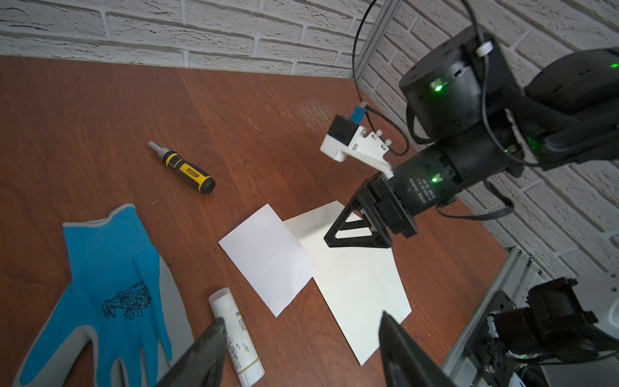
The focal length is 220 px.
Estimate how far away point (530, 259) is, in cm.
59.1
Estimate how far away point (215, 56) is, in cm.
54.4
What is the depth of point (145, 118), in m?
0.380
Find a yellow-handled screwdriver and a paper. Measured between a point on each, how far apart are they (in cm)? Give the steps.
Yellow-handled screwdriver: pixel (194, 175), depth ≈ 32.3 cm
Paper: pixel (269, 257), depth ≈ 31.4 cm
Offset across the image ≈ 15.9 cm
Depth offset = 32.3 - 31.4 = 0.9 cm
Total distance = sqrt(offset across the image^2 + depth offset^2) = sqrt(15.9^2 + 0.9^2) = 15.9 cm
